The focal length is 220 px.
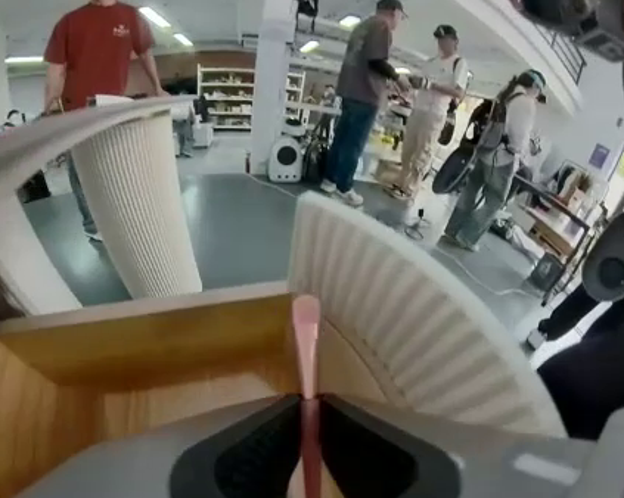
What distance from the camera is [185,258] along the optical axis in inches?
28.73

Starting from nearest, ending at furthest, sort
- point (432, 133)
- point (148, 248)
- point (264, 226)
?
point (148, 248) → point (264, 226) → point (432, 133)

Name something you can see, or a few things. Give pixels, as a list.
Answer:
- thin pink stick (306,401)

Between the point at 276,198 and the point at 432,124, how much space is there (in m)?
1.600

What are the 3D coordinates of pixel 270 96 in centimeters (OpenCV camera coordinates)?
(-37.5, -143.4, 192.3)

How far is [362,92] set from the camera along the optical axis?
152.6cm

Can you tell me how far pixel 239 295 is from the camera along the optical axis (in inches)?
6.67

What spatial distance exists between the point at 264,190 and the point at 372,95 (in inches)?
45.33

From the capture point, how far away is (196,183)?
6.526 feet

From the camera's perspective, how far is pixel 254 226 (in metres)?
1.484

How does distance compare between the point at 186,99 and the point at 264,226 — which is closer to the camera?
the point at 186,99

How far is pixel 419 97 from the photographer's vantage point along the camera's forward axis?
186.3cm

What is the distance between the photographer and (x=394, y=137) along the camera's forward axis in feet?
9.689

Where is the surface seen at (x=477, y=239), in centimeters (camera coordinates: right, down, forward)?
(145.4, -13.3, 173.0)

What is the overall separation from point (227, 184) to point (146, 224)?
1.570 meters

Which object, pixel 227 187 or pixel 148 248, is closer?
pixel 148 248

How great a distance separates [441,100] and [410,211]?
3.530 ft

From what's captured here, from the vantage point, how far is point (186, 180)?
2.038 metres
